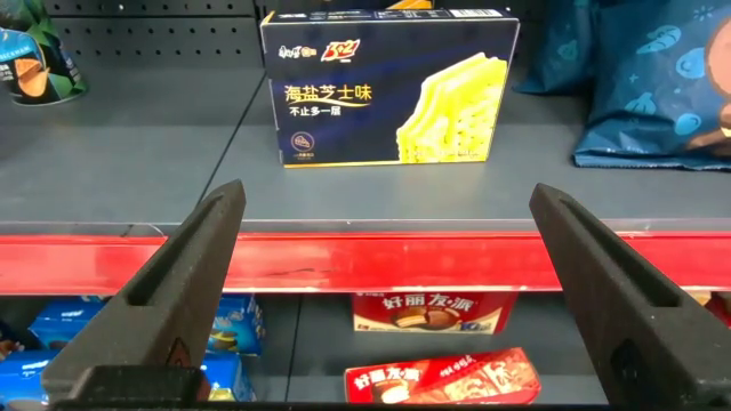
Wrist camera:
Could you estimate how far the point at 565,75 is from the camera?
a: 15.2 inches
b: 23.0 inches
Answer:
a
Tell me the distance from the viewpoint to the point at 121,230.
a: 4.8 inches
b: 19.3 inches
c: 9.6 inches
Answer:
c
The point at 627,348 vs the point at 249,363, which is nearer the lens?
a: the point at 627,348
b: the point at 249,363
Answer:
a
